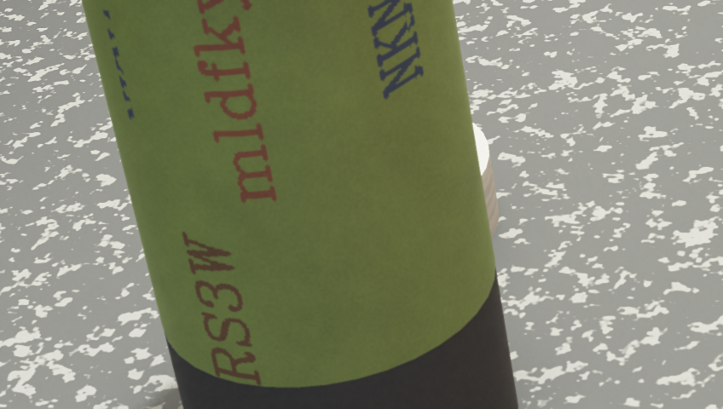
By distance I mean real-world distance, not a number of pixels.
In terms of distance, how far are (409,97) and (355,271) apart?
0.04 metres

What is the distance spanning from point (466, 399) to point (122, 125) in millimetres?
98

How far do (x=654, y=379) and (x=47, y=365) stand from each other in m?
0.15

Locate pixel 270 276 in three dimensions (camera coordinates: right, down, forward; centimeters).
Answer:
(-1.9, 1.5, 51.8)

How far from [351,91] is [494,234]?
6.10 inches

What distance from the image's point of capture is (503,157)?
0.68 m

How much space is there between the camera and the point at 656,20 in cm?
73.2

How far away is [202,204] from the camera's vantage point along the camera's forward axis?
51.4 cm

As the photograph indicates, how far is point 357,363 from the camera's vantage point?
0.53 meters

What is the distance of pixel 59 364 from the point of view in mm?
629

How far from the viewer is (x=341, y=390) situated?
533 mm

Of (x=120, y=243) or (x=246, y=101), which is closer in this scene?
(x=246, y=101)

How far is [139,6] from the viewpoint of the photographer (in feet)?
1.62

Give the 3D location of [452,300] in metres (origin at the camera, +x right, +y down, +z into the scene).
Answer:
(0.019, 0.021, 0.536)

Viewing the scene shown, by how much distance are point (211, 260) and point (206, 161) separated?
0.03 m

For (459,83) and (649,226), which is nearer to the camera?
(459,83)

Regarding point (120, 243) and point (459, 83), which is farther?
point (120, 243)

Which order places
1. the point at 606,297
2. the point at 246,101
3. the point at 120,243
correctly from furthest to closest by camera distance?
the point at 120,243
the point at 606,297
the point at 246,101

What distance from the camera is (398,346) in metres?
0.53

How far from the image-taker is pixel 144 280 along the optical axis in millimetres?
656

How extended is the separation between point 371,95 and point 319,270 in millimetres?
40

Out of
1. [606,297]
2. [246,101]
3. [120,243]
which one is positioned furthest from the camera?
[120,243]

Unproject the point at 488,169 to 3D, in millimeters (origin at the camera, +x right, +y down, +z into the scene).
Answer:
(32, -9, 642)
